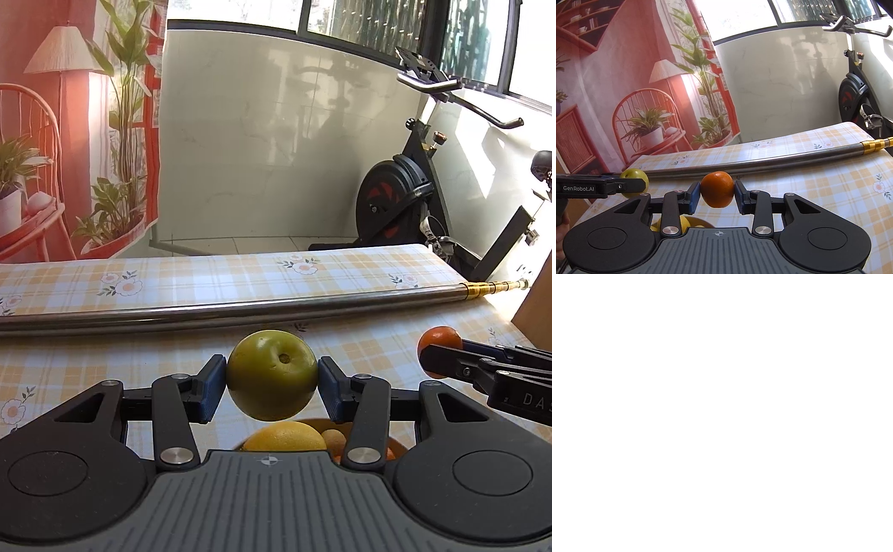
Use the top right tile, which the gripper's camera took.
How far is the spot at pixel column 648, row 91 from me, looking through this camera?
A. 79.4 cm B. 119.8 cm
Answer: A. 79.4 cm
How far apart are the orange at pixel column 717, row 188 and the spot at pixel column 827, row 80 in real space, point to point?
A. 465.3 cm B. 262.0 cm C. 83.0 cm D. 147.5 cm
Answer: D. 147.5 cm
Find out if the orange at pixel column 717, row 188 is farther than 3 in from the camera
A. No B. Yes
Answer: B. Yes
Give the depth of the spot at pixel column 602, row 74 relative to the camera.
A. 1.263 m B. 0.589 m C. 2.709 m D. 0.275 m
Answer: B. 0.589 m
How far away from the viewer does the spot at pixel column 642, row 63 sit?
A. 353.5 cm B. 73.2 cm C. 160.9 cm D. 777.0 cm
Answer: B. 73.2 cm
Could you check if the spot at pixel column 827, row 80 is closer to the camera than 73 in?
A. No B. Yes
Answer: B. Yes
